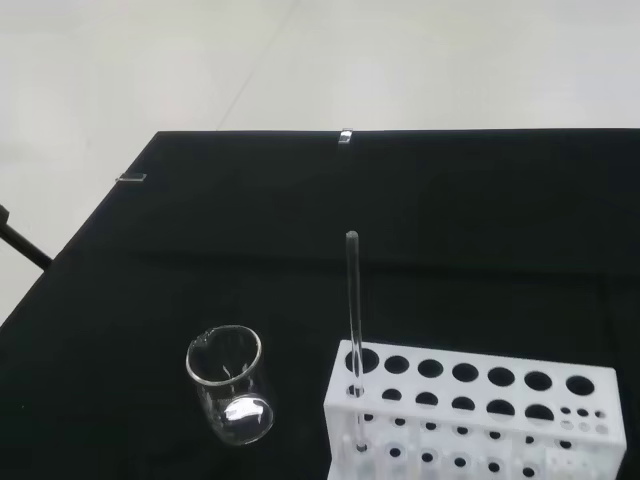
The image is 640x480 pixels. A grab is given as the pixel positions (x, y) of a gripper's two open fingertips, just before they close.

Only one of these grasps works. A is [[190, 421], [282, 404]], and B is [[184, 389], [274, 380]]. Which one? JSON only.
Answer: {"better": "B", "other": "slips"}

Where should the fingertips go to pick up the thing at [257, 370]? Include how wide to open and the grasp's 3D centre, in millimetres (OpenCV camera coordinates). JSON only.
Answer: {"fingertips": [[181, 389], [276, 355]], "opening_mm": 89, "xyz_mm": [-85, 120, 558]}

